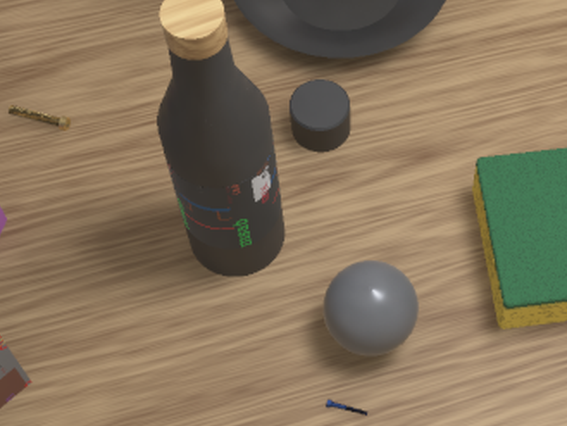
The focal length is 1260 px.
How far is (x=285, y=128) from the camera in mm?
840

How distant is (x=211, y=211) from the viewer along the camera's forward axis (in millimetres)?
716

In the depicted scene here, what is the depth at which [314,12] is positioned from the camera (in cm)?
87.8

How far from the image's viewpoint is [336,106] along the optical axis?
811 millimetres

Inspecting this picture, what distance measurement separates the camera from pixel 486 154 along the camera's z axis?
2.698ft

